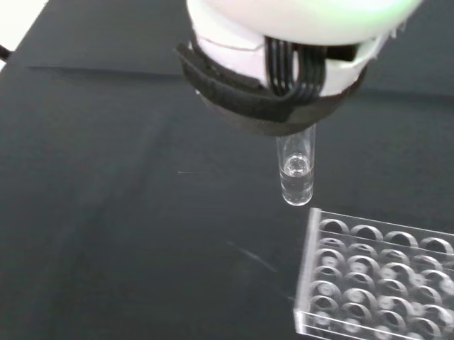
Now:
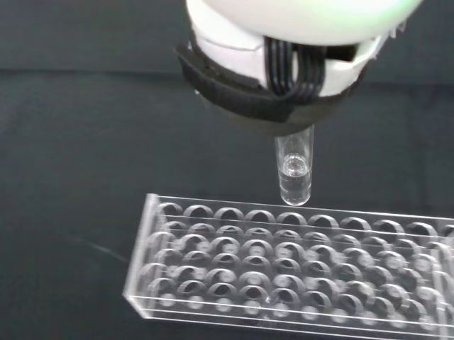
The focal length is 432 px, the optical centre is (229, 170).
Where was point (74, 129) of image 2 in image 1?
[226, 136]
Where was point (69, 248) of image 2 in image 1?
[223, 252]
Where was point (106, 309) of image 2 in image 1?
[259, 318]
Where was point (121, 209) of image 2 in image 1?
[272, 219]
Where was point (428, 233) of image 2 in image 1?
out of view
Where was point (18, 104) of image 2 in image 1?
[174, 109]
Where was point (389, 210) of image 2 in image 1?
out of view
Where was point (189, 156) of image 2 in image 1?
[341, 171]
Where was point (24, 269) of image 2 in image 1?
[181, 268]
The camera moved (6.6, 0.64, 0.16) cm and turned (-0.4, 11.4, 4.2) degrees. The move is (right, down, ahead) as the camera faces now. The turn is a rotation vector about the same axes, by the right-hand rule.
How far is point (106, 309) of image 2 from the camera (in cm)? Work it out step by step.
In image 1: (259, 318)
Lens distortion: small
Corrected for the turn = (259, 318) rotated by (0.4, -11.4, -4.2) degrees = (184, 316)
Shift in x = 184 - 106 = 78 px
Pixels from centre = 184 - 229 = -45 px
Depth = (focal length * move right - pixels from centre * move ahead) / shift = (432 * 6.6 - (-45) * 0.16) / 78 = (2851.2 - (-7.2)) / 78 = 2858.4 / 78 = 36.6 cm
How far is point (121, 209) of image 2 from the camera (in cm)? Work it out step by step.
In image 1: (272, 219)
Lens distortion: small
Corrected for the turn = (272, 219) rotated by (0.4, -11.4, -4.2) degrees = (189, 216)
Shift in x = 189 - 121 = 68 px
Pixels from centre = 189 - 229 = -40 px
Depth = (focal length * move right - pixels from centre * move ahead) / shift = (432 * 6.6 - (-40) * 0.16) / 68 = (2851.2 - (-6.4)) / 68 = 2857.6 / 68 = 42.0 cm
